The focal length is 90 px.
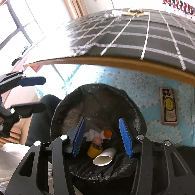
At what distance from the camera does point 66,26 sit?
0.39 meters

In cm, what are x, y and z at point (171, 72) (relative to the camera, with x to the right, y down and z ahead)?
(7.4, -2.6, 6.9)

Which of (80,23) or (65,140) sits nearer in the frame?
(65,140)

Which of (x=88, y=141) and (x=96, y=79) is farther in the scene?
(x=96, y=79)

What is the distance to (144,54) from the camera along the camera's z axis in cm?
8.5

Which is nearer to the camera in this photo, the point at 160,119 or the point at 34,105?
the point at 34,105

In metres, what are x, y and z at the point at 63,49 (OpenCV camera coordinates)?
(-0.074, -0.102, 0.167)

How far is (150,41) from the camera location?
0.10 metres

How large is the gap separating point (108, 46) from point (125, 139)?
0.388 ft

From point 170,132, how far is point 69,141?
0.34 m

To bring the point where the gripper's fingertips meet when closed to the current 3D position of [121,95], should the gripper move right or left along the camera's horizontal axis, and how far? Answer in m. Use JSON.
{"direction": "right", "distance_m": 0.039}

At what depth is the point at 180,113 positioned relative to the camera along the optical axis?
9.66 inches

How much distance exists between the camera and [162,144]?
0.189ft

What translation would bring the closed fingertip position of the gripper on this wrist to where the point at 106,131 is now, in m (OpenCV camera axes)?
(0.023, 0.086, 0.185)

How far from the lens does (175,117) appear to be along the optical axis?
0.24m

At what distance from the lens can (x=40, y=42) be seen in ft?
3.55

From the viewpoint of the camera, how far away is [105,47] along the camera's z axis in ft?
0.37

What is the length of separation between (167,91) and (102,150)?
0.34 meters

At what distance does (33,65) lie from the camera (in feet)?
0.78

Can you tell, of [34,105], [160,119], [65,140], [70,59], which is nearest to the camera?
[65,140]

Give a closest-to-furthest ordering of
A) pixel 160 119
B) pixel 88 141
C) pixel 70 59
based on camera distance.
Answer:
pixel 70 59 → pixel 160 119 → pixel 88 141

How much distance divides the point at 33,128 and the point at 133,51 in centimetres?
38.7

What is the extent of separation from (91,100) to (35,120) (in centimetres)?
25.5

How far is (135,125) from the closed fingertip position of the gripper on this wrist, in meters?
0.07

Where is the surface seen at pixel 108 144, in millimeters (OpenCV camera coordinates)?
(38, 168, 301)

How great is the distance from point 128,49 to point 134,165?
0.19 meters

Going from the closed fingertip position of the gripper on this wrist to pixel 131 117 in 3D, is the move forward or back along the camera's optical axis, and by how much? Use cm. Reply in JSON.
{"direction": "forward", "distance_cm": 4.4}
